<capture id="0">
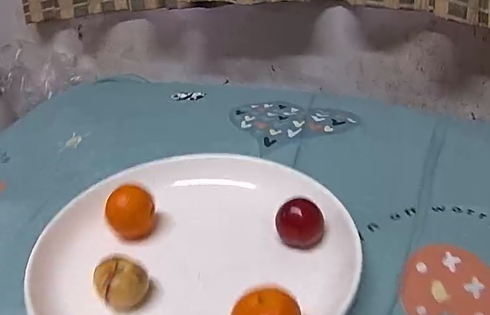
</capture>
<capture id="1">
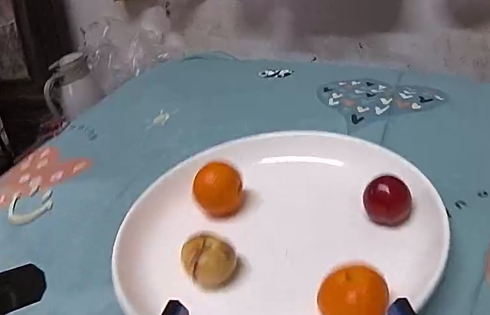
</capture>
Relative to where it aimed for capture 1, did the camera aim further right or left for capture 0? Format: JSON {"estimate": "right"}
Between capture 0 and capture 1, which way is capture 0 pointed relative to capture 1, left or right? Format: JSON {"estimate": "right"}
